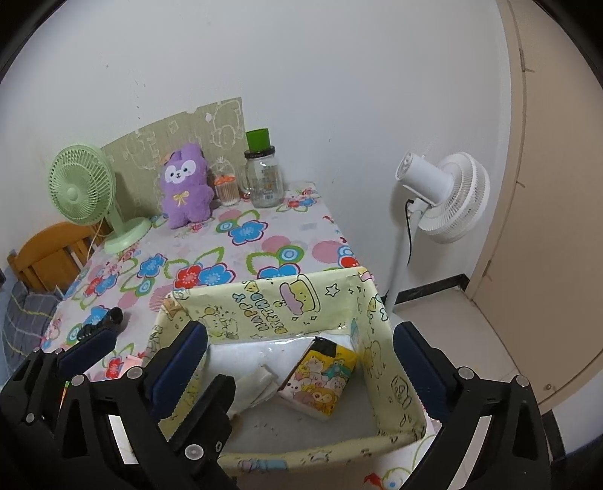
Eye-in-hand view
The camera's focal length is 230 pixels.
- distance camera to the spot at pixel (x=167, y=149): 0.531 m
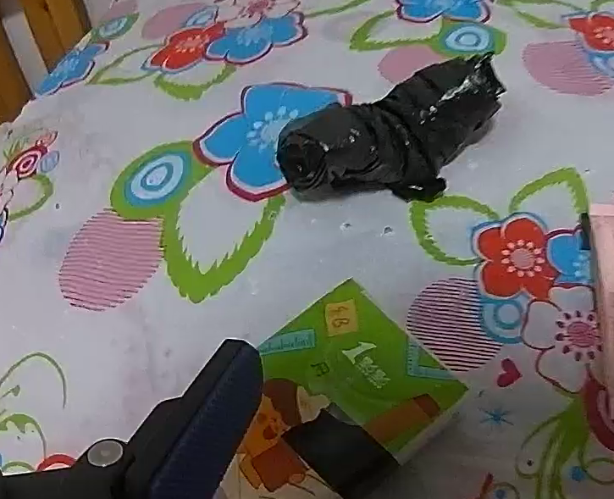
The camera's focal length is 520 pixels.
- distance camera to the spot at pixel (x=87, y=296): 0.217 m
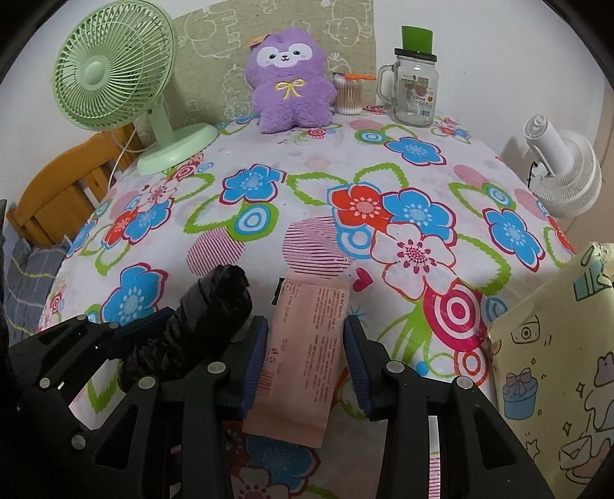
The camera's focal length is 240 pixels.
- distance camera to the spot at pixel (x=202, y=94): 0.370 m
